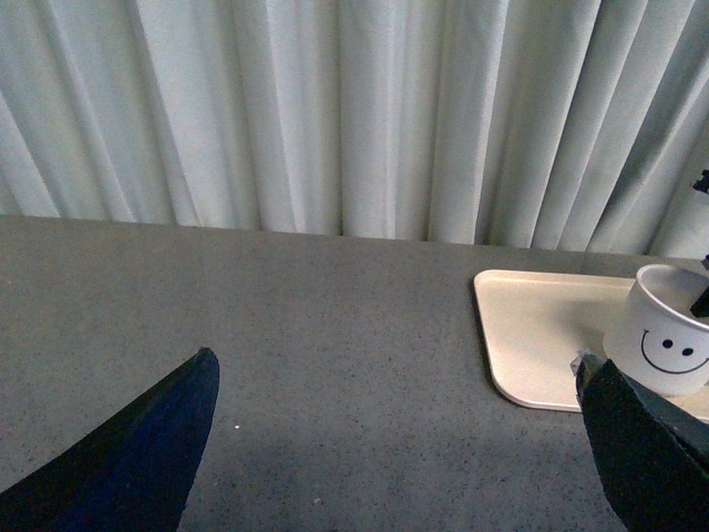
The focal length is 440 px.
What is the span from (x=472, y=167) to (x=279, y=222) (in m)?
0.31

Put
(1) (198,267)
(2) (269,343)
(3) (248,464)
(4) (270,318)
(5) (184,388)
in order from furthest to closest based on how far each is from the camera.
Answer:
1. (1) (198,267)
2. (4) (270,318)
3. (2) (269,343)
4. (3) (248,464)
5. (5) (184,388)

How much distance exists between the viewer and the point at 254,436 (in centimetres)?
37.4

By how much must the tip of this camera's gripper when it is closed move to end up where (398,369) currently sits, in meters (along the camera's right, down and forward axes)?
(0.036, 0.077, 0.346)

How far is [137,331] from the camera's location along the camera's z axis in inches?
19.54

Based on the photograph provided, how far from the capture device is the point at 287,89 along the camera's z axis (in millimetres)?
586

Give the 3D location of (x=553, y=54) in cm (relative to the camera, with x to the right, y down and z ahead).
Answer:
(23.5, -25.7, 51.7)

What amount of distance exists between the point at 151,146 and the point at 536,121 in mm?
552

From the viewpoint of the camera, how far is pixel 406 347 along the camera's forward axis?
0.48 m

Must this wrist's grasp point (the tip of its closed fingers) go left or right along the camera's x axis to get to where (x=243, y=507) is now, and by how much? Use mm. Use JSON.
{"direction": "left", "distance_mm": 90}

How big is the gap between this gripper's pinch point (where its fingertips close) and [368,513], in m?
0.26

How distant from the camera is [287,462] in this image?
1.155 feet

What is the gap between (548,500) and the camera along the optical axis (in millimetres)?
328

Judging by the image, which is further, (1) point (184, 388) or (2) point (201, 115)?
(2) point (201, 115)

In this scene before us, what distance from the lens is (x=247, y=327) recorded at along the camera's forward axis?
507mm

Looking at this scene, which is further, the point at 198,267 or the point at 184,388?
the point at 198,267

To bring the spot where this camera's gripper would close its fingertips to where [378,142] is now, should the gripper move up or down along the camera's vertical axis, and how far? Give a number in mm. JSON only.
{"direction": "up", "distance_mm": 201}

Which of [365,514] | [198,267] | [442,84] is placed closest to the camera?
[365,514]

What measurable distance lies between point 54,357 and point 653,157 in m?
0.75

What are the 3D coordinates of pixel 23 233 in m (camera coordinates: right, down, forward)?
(-0.542, -0.064, 0.718)

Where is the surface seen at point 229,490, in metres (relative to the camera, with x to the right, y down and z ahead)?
(-0.094, 0.164, 0.331)

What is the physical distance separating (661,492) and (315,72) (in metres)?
0.61

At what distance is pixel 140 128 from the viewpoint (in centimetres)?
65.1

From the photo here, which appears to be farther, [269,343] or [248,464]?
[269,343]

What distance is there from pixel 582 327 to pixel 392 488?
0.31 metres

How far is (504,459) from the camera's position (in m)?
0.36

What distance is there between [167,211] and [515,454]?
633 mm
